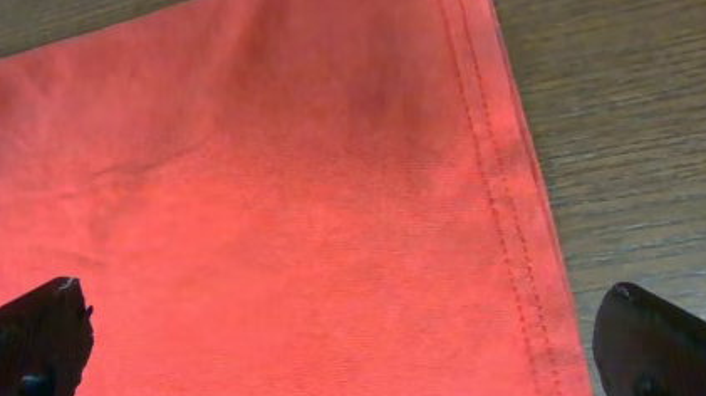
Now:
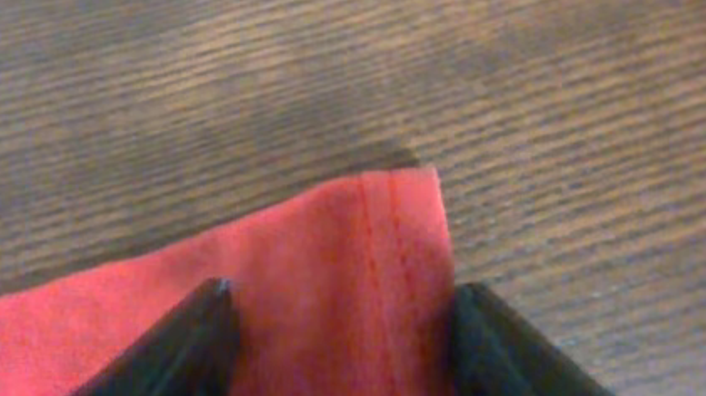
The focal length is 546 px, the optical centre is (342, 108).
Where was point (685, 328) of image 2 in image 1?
[620, 0]
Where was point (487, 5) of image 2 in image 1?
out of view
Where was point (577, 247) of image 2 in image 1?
out of view
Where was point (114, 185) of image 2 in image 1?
out of view
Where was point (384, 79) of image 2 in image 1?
out of view
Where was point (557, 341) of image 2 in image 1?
[538, 7]
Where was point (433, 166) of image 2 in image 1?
out of view
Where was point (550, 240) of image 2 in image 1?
out of view
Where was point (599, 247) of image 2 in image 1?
out of view
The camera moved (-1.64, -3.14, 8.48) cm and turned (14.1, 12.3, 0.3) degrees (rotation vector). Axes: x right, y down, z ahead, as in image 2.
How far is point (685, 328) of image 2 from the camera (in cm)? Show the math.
Same point in image 1: (620, 0)
Lens distortion: small
Corrected for the turn = (620, 0) rotated by (-14.1, -12.3, -0.3) degrees = (481, 138)
Parallax in x = 481 - 685 = -204 px
Pixels from centre = 481 - 342 = 139 px
Depth = (focal length * move right - pixels from centre * move ahead) / parallax = (546 * (-1.64) - 139 * 8.48) / (-204) = (-895.44 - 1178.72) / (-204) = -2074.16 / (-204) = 10.2 cm
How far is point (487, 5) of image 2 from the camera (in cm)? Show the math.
Same point in image 1: out of view, so can't triangulate
Depth: about 12.4 cm
